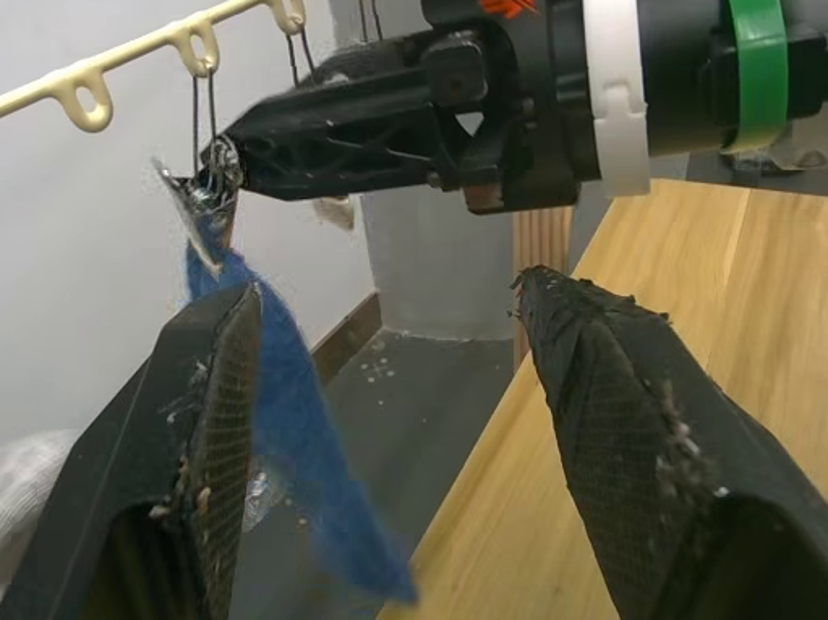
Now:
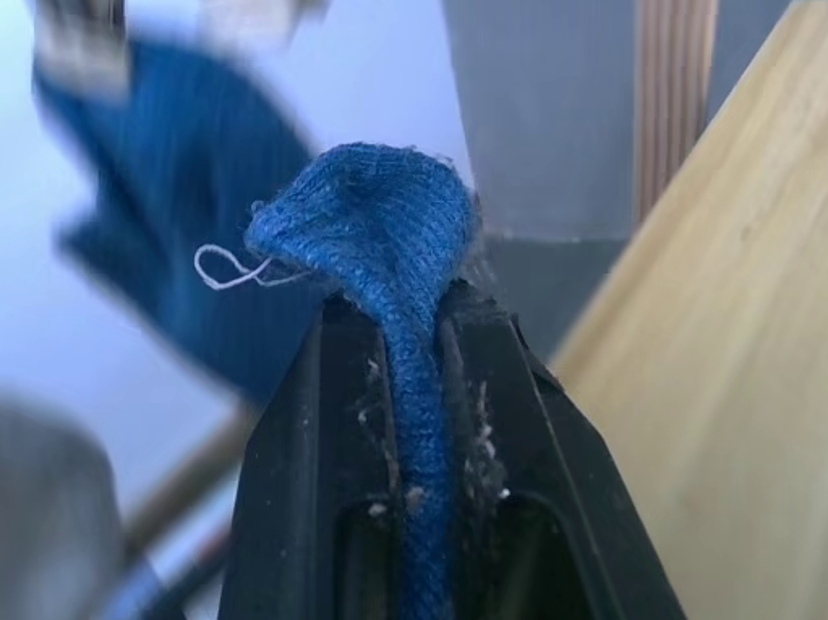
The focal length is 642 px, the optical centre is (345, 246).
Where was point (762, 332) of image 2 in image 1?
hidden
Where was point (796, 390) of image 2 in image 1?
hidden
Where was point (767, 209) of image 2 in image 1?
hidden
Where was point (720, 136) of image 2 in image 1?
hidden
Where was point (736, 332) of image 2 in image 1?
hidden
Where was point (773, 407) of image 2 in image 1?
hidden
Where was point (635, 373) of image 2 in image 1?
[517, 480]
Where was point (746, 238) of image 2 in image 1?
hidden
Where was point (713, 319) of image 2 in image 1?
hidden
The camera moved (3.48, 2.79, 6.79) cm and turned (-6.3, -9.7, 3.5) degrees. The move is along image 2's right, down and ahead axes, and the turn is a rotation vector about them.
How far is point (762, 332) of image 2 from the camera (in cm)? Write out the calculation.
Same point in image 1: hidden, so can't triangulate
Depth by eye ≈ 25.8 cm
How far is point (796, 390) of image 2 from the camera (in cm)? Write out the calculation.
Same point in image 1: hidden, so can't triangulate
Depth by eye ≈ 23.8 cm
